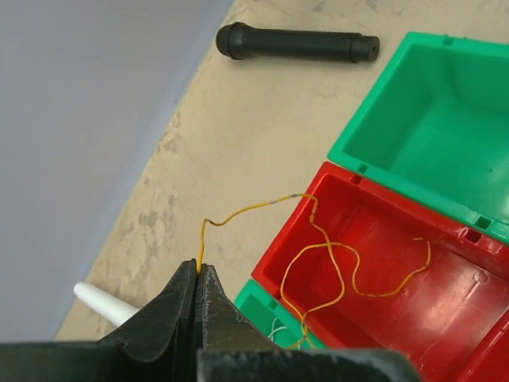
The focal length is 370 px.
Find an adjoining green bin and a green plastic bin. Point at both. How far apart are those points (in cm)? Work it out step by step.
Adjoining green bin: pixel (429, 133), depth ≈ 33.1 cm
Green plastic bin: pixel (259, 306), depth ≈ 32.2 cm
Gap in the image plane ≈ 22.1 cm
Depth gap = 33.1 - 32.2 = 0.9 cm
Distance = √(gap in the image plane² + depth gap²) = √(22.1² + 0.9²) = 22.1 cm
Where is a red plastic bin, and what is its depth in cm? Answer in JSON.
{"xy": [448, 321], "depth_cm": 28.3}
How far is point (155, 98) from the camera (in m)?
0.617
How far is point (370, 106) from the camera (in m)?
0.292
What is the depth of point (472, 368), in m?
0.232
